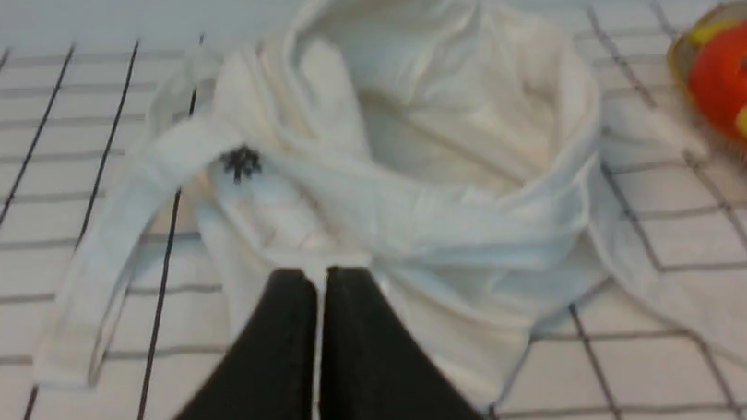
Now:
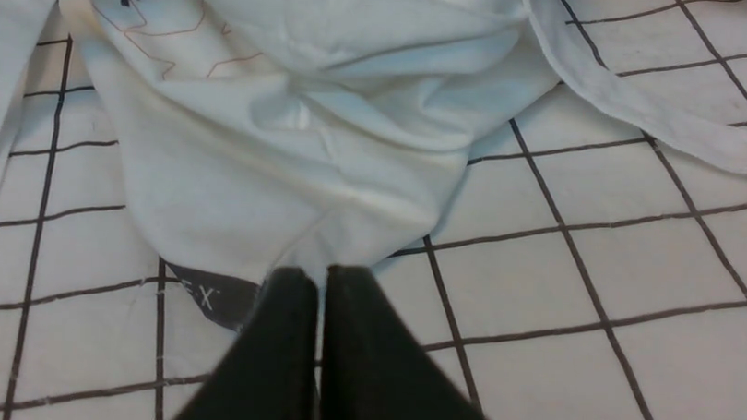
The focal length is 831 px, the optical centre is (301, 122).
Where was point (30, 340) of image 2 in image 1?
out of view
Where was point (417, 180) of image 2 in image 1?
[484, 355]
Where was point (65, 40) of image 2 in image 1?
[176, 191]
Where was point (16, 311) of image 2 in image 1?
out of view
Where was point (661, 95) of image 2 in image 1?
[705, 295]
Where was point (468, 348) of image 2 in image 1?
out of view
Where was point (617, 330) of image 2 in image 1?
out of view
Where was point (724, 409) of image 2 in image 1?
out of view
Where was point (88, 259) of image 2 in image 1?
hidden
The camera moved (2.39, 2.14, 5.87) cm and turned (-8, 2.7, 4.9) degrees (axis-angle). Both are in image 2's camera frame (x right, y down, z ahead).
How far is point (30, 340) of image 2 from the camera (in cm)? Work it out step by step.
In image 1: out of view, so can't triangulate
Depth ≈ 28.6 cm
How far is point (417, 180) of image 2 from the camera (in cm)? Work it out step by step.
In image 1: (484, 355)
Lens distortion: small
With the camera's turn undone = (484, 355) rotated by (8, -2.7, -4.9) degrees = (453, 218)
Parallax in y = 218 - 180 = 38 px
Pixels from centre = 218 - 122 = 96 px
Depth = (focal length · move down - pixels from centre · move ahead) / parallax = (831 · 2.14 - 96 · 5.87) / 38 = (1778.34 - 563.52) / 38 = 1214.82 / 38 = 32.0 cm
